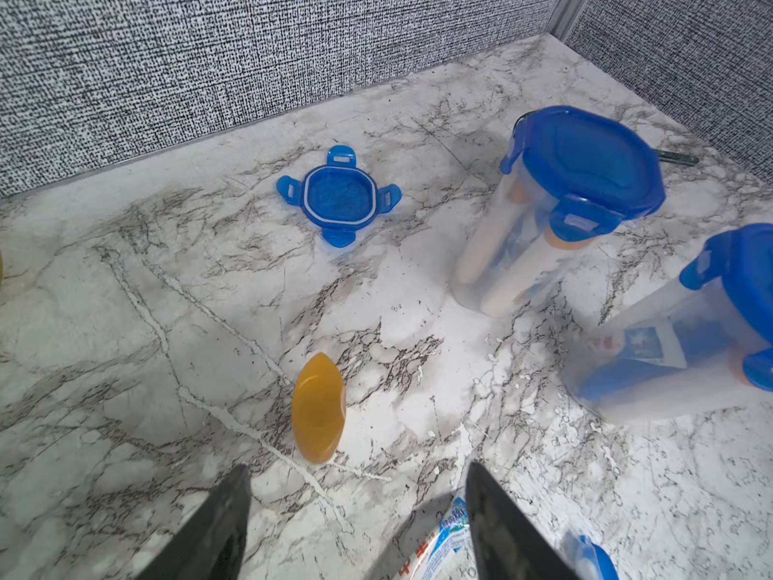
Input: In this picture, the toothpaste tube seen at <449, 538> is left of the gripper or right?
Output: right
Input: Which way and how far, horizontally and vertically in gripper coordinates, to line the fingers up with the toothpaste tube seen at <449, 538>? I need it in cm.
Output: right by 6.2cm / down by 13.4cm
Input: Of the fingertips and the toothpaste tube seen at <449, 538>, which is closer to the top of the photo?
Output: the fingertips
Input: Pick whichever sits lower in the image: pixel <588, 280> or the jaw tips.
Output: the jaw tips
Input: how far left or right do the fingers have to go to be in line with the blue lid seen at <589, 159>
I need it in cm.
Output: right by 13.8cm
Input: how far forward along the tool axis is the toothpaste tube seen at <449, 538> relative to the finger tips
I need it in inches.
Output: 2.2in
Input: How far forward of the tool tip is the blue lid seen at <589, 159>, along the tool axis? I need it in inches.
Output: 5.5in
